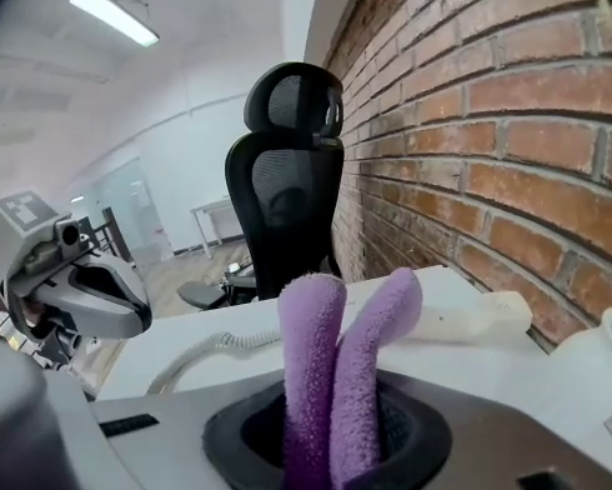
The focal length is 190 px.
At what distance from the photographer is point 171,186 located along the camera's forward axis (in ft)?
9.52

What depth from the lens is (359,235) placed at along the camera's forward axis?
33.25 inches

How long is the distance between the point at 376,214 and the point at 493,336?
1.706 ft

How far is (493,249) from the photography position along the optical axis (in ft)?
0.61

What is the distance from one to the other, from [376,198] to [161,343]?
646 mm

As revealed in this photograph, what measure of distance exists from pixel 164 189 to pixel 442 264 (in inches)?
152.22

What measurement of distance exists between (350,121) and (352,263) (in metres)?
0.70

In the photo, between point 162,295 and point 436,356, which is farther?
point 162,295

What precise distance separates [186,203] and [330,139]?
3.35 m

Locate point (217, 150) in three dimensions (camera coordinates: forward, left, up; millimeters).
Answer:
(2781, 1384, 1486)

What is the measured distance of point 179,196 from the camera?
2.98 meters

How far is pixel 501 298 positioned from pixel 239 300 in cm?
88.0

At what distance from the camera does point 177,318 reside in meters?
0.29

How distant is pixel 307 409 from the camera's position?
0.05 m

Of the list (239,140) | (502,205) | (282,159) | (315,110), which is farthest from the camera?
(315,110)

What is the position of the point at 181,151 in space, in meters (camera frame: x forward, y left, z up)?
(2.717, 1.997, 1.521)

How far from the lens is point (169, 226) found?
3158 millimetres

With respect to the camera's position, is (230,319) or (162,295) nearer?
(230,319)

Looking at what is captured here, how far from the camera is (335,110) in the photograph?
41.4 centimetres

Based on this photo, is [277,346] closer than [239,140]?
Yes

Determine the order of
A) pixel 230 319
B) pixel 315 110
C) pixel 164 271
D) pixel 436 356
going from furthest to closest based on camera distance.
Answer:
pixel 164 271, pixel 315 110, pixel 230 319, pixel 436 356

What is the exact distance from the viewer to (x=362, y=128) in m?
0.59

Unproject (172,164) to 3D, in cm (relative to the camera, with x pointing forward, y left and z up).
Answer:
(276.9, 218.0, 135.6)
